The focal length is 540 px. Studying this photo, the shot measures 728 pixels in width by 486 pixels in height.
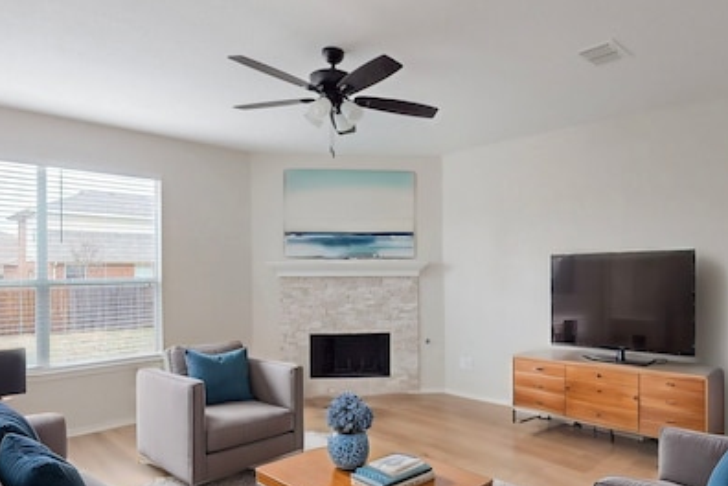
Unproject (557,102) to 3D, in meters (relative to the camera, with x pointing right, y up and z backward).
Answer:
(1.49, 1.07, -4.03)

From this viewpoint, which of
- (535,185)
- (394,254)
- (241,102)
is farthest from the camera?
(394,254)

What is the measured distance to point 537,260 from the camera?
16.3 ft

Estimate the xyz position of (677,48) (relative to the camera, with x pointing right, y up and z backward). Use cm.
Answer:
(182, 112, -299)

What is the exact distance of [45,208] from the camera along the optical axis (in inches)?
190

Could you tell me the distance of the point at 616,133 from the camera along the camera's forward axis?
4388mm

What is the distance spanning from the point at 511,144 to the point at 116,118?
350 cm

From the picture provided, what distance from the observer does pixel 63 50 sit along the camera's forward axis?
341cm

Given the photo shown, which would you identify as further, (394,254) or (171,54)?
(394,254)

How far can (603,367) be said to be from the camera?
3.93 meters

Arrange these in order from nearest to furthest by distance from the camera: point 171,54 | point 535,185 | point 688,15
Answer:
point 688,15
point 171,54
point 535,185

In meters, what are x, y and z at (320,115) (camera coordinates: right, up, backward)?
(-0.23, 0.71, -3.15)

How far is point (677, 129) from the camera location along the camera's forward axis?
4.00m

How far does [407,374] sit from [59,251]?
3.42 meters

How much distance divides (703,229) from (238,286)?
4.42 metres

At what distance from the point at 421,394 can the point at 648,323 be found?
8.61 ft

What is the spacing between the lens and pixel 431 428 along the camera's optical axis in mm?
4539

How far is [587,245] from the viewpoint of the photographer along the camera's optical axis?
456cm

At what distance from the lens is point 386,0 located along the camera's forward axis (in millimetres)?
2647

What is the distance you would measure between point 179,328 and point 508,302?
322cm

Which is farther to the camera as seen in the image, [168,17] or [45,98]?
[45,98]

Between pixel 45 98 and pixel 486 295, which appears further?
pixel 486 295

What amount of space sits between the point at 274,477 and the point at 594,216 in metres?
3.40
